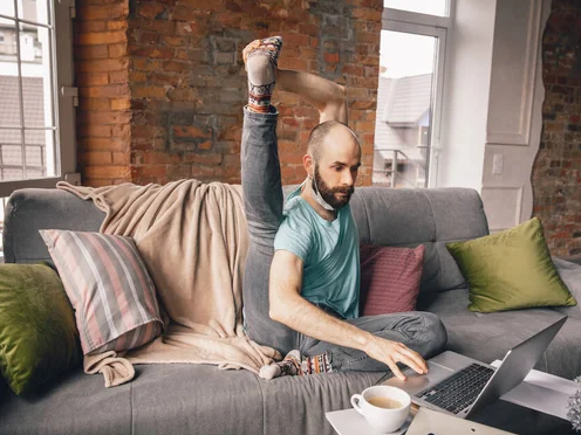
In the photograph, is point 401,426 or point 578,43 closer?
point 401,426

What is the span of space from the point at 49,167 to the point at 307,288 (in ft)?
6.26

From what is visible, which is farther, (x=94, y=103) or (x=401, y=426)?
(x=94, y=103)

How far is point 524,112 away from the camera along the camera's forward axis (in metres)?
3.90

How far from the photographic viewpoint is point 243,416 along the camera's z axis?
1.34m

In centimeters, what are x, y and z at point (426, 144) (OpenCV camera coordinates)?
(113, -60, 409)

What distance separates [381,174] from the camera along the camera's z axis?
397 centimetres

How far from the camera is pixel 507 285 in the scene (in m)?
2.08

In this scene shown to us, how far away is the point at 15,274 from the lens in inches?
57.0

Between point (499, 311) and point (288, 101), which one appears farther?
point (288, 101)

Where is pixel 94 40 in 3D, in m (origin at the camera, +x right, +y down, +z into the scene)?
(-1.06, -0.96, 2.77)

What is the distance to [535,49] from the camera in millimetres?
3832

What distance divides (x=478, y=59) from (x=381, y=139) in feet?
3.16

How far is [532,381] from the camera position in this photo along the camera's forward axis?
1243 millimetres

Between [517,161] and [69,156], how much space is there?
325 cm

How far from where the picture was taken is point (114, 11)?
2675mm

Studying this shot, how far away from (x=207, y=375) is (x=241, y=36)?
2060mm

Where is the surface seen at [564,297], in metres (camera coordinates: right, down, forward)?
(1.15, 0.34, 2.06)

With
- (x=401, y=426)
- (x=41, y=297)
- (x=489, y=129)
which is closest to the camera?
(x=401, y=426)

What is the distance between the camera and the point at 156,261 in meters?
1.77

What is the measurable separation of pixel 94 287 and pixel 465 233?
164 centimetres

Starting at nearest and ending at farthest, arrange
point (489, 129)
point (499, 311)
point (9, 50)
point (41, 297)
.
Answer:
point (41, 297) < point (499, 311) < point (9, 50) < point (489, 129)

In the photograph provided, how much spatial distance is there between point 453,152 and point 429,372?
3.11 m
